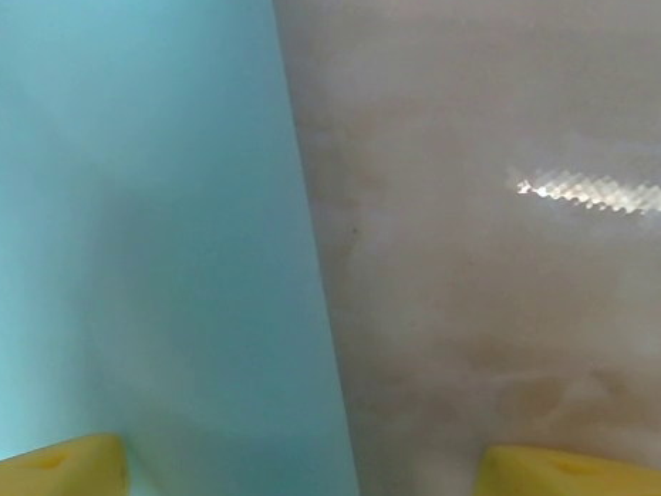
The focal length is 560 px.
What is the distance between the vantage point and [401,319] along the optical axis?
0.272ft

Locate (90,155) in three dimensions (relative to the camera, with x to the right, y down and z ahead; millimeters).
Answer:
(-35, -13, 80)

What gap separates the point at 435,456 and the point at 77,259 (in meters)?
0.063

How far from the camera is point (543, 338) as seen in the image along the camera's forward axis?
8.1cm

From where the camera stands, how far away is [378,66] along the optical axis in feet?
0.246

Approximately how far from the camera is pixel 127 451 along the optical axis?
91 mm

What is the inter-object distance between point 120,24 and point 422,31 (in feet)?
0.133

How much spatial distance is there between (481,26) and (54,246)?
69 millimetres

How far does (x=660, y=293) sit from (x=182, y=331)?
6.8cm

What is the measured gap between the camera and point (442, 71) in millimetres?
74

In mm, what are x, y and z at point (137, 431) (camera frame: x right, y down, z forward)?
(-32, 30, 90)

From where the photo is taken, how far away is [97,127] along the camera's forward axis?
0.257 feet

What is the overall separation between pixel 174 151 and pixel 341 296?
0.032 m

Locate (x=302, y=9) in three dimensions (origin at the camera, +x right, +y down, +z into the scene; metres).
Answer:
(-0.004, -0.032, 0.074)

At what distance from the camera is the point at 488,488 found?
0.086 meters

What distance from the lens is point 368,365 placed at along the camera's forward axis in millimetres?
85

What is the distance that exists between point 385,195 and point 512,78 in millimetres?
22

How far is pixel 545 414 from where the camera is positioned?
8.4 centimetres
